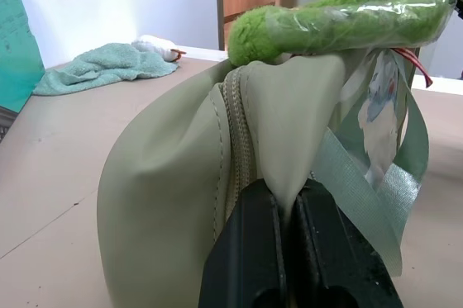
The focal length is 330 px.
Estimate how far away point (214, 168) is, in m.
0.097
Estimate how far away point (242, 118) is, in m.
0.096
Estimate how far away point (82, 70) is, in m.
0.568
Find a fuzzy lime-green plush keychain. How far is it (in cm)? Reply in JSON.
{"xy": [393, 11], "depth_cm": 10.2}
